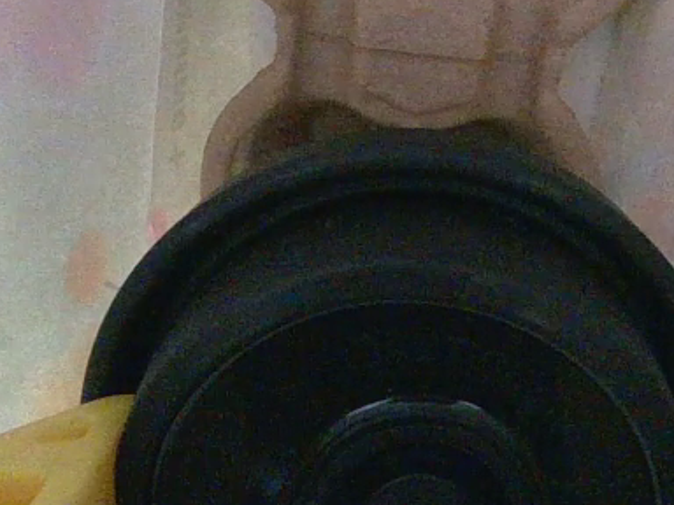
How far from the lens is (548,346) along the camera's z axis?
0.240 feet

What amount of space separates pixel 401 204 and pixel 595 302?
2.6 centimetres

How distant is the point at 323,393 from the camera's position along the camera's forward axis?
0.256 ft

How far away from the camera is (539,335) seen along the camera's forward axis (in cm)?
7.3

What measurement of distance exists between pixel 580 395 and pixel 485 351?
0.038 feet

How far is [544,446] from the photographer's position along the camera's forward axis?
7.8cm

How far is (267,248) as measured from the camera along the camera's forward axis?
83 millimetres

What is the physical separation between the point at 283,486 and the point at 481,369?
2.6cm

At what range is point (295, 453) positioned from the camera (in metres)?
0.081

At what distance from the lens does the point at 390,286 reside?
0.073 meters

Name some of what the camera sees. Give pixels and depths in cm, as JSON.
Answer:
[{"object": "takeout coffee", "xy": [402, 353], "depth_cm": 7.6}]

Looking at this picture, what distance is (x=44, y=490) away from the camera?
2.92 inches

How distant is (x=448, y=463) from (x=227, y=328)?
28 mm

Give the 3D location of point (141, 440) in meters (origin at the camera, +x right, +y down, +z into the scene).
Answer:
(-0.022, 0.021, 0.080)

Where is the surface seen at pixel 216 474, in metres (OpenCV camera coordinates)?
(-0.013, 0.025, 0.081)
